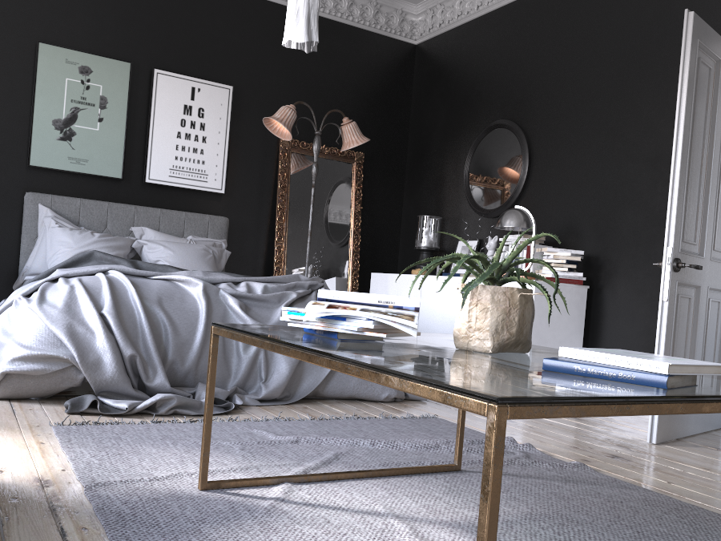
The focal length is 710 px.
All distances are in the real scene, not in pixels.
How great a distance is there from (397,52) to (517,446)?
18.7ft

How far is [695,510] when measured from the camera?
8.42 feet

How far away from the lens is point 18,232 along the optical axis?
6.18 metres

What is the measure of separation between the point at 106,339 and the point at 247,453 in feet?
4.08

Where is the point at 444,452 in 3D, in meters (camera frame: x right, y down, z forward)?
(0.38, 0.82, 3.18)

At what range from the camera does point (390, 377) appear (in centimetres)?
139

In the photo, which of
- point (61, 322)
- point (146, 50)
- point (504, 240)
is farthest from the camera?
point (146, 50)

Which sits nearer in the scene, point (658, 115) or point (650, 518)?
point (650, 518)

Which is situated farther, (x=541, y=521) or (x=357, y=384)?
(x=357, y=384)

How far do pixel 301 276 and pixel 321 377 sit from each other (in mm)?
914

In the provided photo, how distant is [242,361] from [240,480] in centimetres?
178

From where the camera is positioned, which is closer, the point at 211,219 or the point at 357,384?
the point at 357,384

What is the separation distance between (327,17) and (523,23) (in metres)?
2.13

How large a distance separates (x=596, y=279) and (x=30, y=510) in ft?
14.9

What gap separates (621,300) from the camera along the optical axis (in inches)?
210

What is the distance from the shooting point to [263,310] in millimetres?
4409

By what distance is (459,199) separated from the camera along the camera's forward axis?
23.6 feet

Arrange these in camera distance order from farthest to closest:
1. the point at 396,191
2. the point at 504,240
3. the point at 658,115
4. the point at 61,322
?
the point at 396,191, the point at 658,115, the point at 61,322, the point at 504,240

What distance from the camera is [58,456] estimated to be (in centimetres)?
266

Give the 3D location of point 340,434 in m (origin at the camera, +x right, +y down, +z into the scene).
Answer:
(-0.10, 0.79, 3.42)

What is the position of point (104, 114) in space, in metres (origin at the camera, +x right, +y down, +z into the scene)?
(-2.29, -1.40, 6.47)

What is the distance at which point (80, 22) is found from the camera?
252 inches

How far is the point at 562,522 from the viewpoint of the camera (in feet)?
7.55
